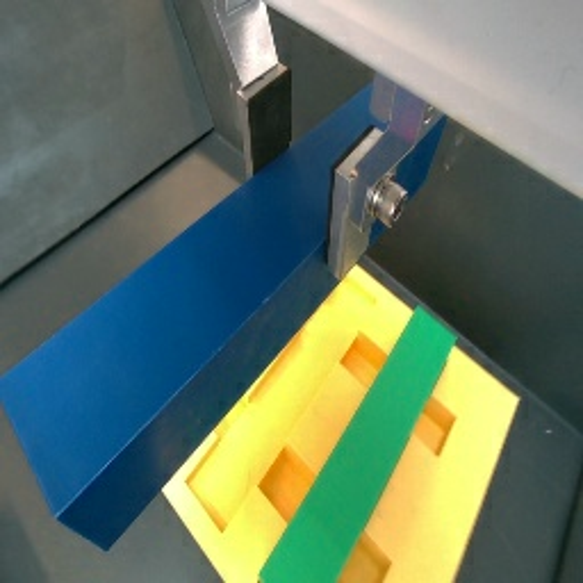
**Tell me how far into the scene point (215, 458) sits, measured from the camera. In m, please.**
About 0.271m.

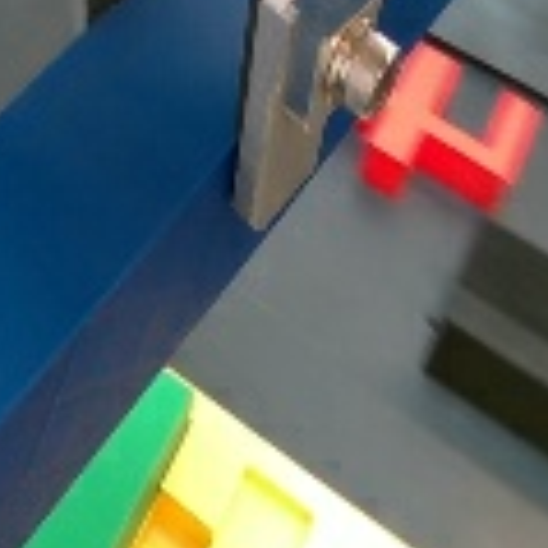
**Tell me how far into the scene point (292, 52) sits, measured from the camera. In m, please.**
About 0.122m.

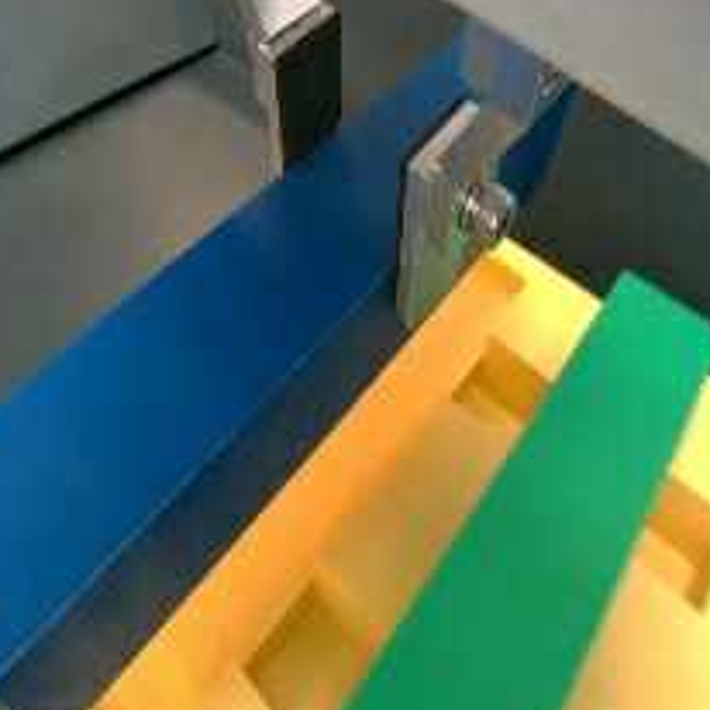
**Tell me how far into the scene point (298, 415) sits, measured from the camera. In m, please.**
About 0.120m.

